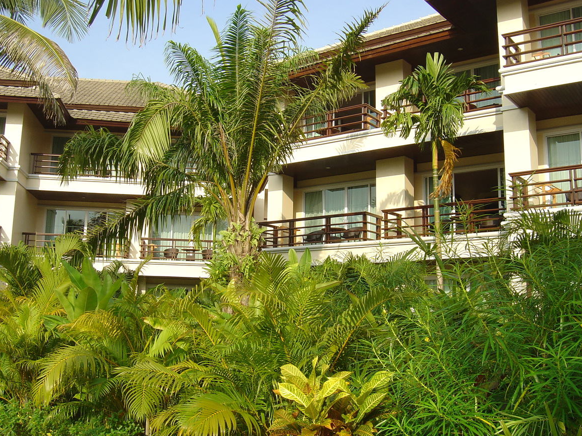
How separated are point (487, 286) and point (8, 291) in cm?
943

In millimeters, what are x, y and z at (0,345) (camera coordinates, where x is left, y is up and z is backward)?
(4406, -1934, -8377)

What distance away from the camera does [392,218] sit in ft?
57.6

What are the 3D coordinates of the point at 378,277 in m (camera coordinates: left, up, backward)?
(-1.32, -0.90, -8.28)

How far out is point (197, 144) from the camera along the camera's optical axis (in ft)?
39.3

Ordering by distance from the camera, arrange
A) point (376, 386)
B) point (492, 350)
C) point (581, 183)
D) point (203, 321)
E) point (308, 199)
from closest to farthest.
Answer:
point (492, 350), point (376, 386), point (203, 321), point (581, 183), point (308, 199)

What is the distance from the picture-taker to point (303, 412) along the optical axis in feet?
16.2

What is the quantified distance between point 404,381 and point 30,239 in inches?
895

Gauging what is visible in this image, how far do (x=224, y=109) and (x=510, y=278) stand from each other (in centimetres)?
857

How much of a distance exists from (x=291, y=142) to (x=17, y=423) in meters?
7.85

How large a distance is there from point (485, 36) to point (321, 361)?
46.1 ft

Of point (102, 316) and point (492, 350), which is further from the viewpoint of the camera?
point (102, 316)

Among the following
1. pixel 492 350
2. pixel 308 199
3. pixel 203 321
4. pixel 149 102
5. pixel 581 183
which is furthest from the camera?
pixel 308 199

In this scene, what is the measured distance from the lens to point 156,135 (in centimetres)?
1128

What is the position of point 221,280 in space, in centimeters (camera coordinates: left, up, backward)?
(148, -133, -1179)

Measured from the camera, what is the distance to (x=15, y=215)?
21852mm

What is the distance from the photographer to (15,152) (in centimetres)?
2208

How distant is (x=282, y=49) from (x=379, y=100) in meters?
7.67

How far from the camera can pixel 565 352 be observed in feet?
10.8

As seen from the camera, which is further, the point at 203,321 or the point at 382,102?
the point at 382,102

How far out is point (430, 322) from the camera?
4.44 metres

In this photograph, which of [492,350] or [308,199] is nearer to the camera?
[492,350]

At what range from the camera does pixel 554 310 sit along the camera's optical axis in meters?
3.69
